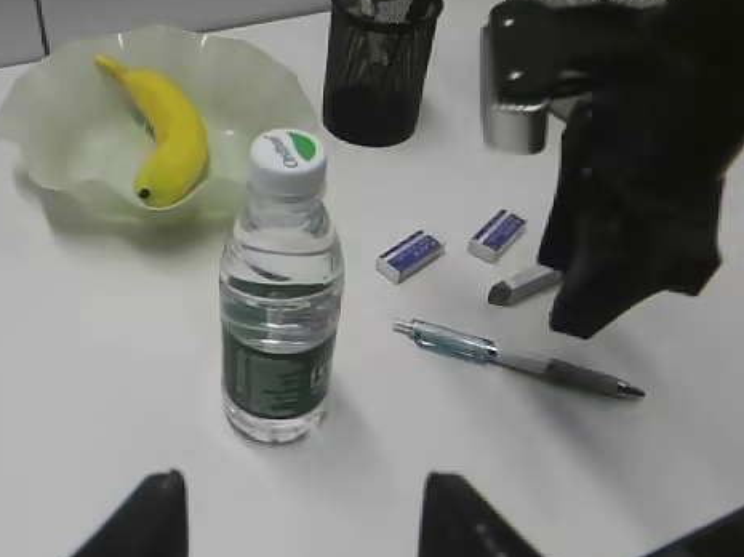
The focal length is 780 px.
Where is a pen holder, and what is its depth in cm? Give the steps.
Pixel: (378, 55)
Edge pixels: (328, 56), (425, 64)
Apparent span = sqrt((425 - 328)^2 + (64 - 56)^2) = 97 px
Real span ≈ 7.2 cm
Distance from the camera = focal length * real span / apparent span = 780 * 7.2 / 97 = 57.9 cm
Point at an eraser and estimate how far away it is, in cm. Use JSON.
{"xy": [415, 252], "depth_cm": 51.7}
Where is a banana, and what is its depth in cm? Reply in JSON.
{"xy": [176, 164], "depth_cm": 51.3}
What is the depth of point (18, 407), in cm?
43.2
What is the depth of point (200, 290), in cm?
49.9
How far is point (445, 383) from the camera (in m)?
0.46
